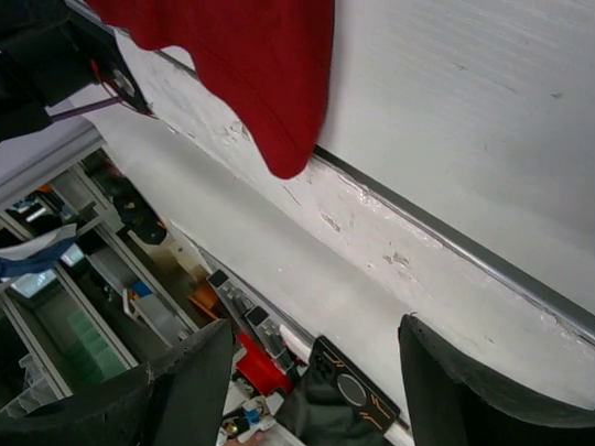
<question>Operator question: is the red cloth at pixel (261, 52) on the right of the gripper? Answer yes or no.</question>
<answer>No.</answer>
<question>Estimate how much forward motion is left before the fingertips come level with the red cloth at pixel (261, 52). No need to be exact.</question>
<answer>118 mm.</answer>
